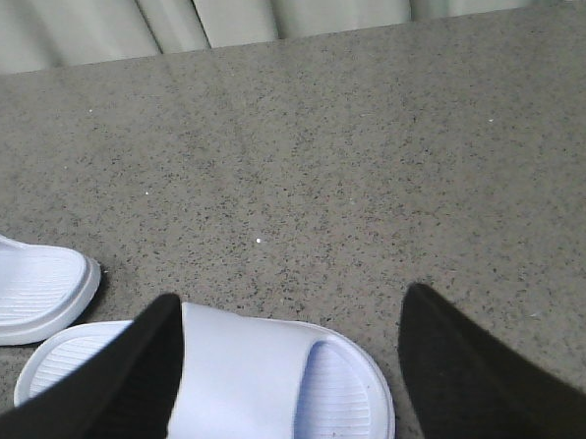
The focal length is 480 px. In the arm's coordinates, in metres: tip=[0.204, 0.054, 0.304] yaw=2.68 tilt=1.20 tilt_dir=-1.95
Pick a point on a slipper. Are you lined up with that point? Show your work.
Slipper: pixel (31, 287)
Where the gripper would land if lowered vertically: below the picture
Offset right in the picture: about -0.250 m
Offset up in the picture: about 0.175 m
Picture right, in the arm's axes = (cos(yaw), sin(yaw)) = (cos(2.68), sin(2.68)) = (-0.895, 0.445)
Picture up, in the arm's axes = (-sin(yaw), cos(yaw)) = (-0.445, -0.895)
Move = offset right * picture right + offset up * picture up = -0.250 * (-0.895, 0.445) + 0.175 * (-0.445, -0.895) = (0.146, -0.268) m
New position = tip + move = (0.204, 0.054) + (0.146, -0.268) = (0.350, -0.214) m
Length of the move = sqrt(0.146^2 + (-0.268)^2) = 0.305 m
Lined up (within 0.02 m)? 0.305 >= 0.02, so no
